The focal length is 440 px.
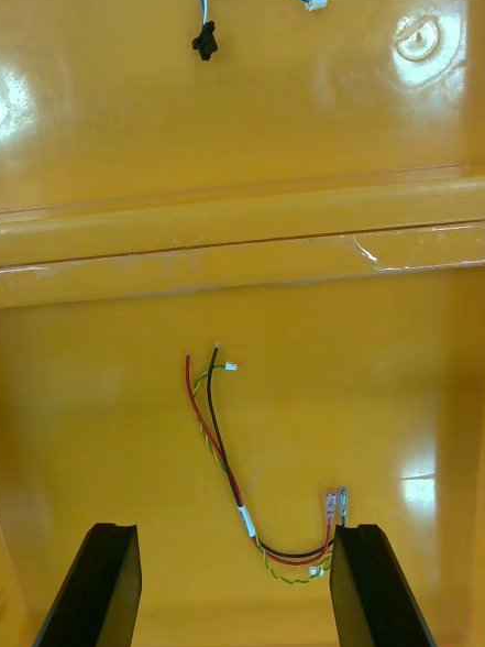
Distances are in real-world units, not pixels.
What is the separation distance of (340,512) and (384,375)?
0.093m

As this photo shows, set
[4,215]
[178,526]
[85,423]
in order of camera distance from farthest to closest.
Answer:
[178,526] > [85,423] > [4,215]

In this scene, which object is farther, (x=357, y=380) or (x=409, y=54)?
(x=357, y=380)

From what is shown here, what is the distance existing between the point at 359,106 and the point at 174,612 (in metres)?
0.328

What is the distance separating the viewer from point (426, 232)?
0.155 m

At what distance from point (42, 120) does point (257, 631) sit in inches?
13.36

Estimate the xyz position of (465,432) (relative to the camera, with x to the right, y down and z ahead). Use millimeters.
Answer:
(130, 64, 251)

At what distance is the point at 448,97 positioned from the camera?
7.89 inches

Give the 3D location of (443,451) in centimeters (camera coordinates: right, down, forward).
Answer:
(11.9, 7.6, 25.5)

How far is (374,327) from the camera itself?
0.233 m

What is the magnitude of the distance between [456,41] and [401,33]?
0.082ft

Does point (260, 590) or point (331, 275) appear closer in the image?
point (331, 275)

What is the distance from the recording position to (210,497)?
265 millimetres

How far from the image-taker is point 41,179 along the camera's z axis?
212mm

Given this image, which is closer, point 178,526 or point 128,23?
point 128,23

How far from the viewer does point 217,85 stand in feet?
0.653

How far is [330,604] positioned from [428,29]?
13.14 inches

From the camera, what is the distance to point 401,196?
0.499 ft

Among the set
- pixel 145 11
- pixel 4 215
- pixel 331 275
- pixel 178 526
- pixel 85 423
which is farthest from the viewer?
pixel 178 526

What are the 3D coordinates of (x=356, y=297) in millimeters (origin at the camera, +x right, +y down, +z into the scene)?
(60, -14, 228)

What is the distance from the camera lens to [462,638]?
29.1 cm

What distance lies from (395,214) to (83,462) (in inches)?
8.67

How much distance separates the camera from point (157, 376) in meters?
0.242
